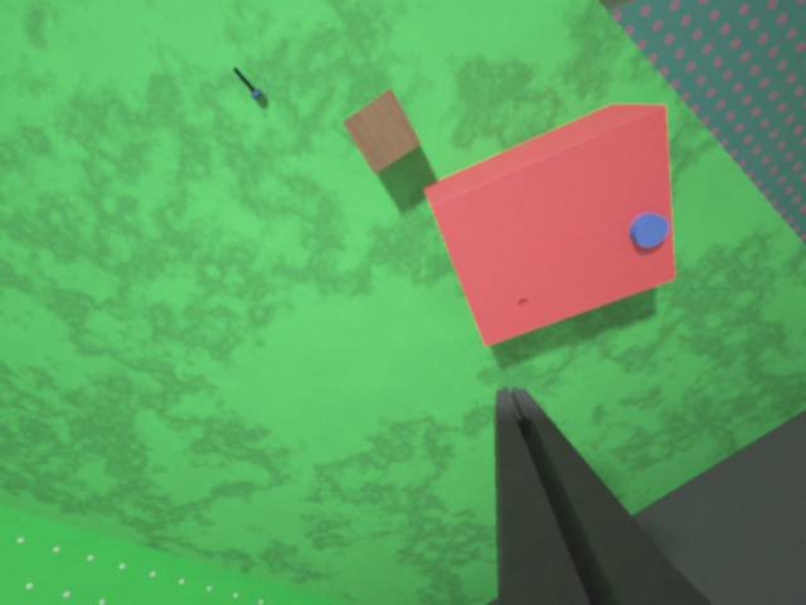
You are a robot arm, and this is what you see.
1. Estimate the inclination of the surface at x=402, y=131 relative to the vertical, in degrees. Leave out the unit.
90
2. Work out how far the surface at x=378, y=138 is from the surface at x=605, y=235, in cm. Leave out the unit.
20
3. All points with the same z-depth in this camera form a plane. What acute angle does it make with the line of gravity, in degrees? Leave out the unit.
61
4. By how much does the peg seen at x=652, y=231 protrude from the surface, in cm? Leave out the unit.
1
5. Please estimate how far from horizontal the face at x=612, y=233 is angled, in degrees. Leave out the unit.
0
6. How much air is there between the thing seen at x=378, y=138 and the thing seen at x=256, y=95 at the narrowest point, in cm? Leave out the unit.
7
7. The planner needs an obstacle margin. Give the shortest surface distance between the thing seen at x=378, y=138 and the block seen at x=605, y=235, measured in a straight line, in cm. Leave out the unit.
4
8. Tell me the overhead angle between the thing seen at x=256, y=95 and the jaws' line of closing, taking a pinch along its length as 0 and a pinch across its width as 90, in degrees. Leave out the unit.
54
